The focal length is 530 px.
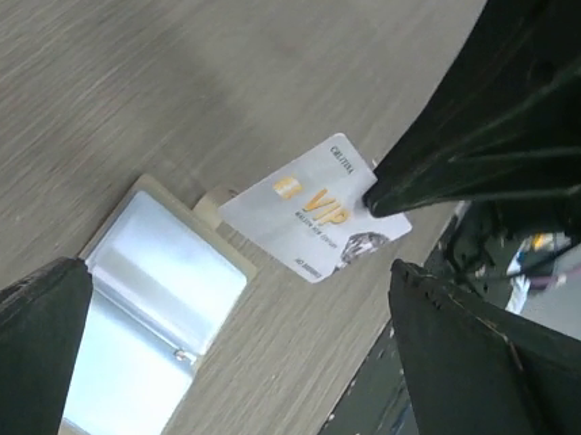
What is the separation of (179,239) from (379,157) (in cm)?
20.2

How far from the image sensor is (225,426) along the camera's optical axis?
1.136ft

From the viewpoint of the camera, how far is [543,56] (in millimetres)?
159

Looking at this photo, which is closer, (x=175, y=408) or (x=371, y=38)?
(x=175, y=408)

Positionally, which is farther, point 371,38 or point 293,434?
point 371,38

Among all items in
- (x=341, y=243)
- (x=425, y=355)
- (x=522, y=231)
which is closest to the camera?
(x=425, y=355)

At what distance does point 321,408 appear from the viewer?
39.3 cm

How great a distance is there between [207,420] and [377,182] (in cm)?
21.4

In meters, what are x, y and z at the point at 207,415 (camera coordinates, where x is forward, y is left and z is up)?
(0.340, 0.053, -0.127)

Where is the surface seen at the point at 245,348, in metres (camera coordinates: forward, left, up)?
(0.361, 0.031, -0.089)

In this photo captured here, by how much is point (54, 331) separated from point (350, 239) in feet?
0.453

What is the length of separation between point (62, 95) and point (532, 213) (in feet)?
1.330

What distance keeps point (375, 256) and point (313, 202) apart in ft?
0.810

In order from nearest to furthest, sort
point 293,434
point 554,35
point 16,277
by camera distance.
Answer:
point 554,35 → point 16,277 → point 293,434

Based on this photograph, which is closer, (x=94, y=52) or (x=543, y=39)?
(x=543, y=39)

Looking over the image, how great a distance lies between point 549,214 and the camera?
48.3 cm

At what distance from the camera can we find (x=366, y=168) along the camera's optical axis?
0.649ft

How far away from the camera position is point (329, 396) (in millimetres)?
398

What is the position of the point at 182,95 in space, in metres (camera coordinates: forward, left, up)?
(0.352, 0.073, 0.082)

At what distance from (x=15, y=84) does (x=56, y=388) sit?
231 mm

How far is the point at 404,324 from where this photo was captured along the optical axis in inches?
5.38

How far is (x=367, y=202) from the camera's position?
20.9cm

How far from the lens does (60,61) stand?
307 mm
